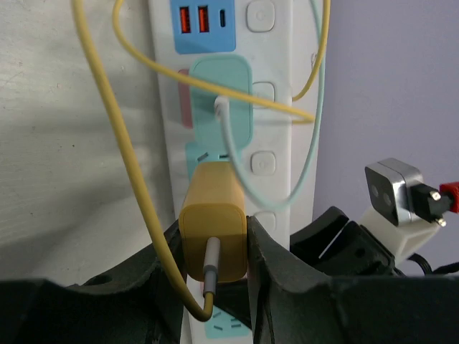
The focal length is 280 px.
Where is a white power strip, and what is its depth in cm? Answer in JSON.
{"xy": [262, 21], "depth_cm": 15.1}
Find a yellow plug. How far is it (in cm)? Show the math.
Position in the image: (212, 213)
Edge pixels: (179, 222), (246, 221)
Size in pixels = √((246 - 179)² + (222 - 221)²) = 67 px
True size ≈ 2.7 cm
Depth = focal length · true size / size in pixels = 280 · 2.7 / 67 = 11.3 cm
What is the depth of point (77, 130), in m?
0.137
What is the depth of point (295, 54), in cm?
40.1
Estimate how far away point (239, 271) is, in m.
0.120
